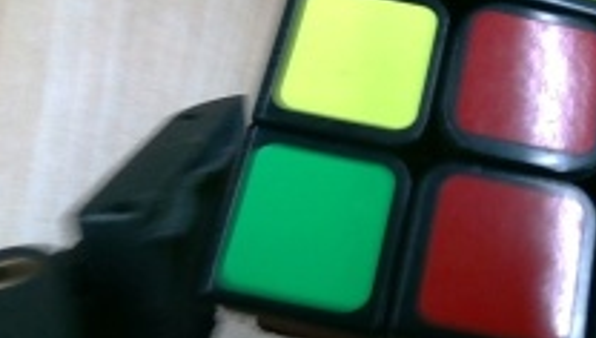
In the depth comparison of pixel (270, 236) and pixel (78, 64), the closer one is pixel (270, 236).
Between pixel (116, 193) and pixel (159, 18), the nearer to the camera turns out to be pixel (116, 193).
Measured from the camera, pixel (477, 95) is 6.0 cm away.
